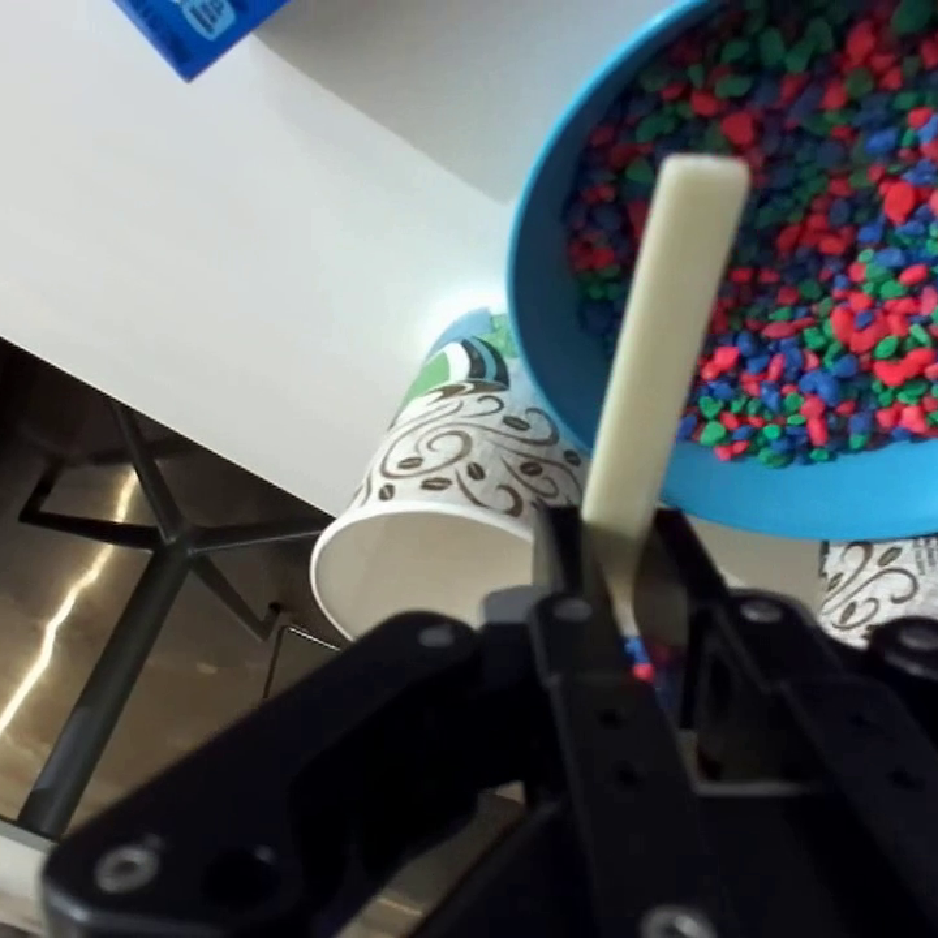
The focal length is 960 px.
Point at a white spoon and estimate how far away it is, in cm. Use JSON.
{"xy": [667, 352], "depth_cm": 13.8}
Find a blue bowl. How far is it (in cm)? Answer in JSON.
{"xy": [842, 500], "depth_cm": 29.7}
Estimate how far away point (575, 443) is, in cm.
28.8
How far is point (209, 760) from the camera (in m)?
0.097
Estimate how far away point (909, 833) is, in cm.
8.0
